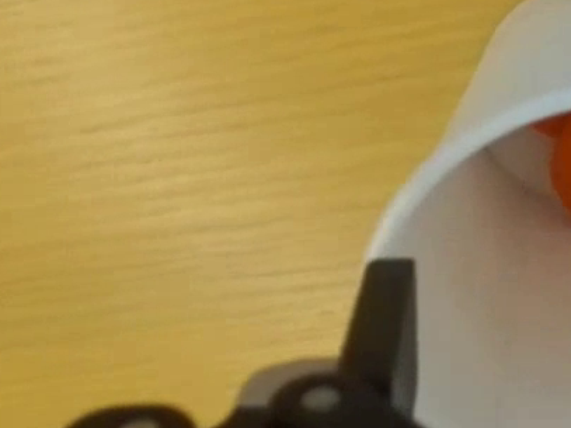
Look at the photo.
[INFO] the spot at column 380, row 348 depth (from camera): 13 centimetres
[INFO] true distance the spot at column 230, row 136 to the spot at column 380, row 348: 16 centimetres
[INFO] the spot at column 230, row 136 farther than the spot at column 473, row 358 by: 7 centimetres
[INFO] the spot at column 156, row 355 / the spot at column 244, row 170 distance: 7 centimetres
[INFO] the spot at column 6, row 293 / the spot at column 268, row 164 distance: 9 centimetres
[INFO] the spot at column 268, row 164 depth estimate: 28 centimetres
[INFO] the spot at column 156, row 355 camera range: 32 centimetres
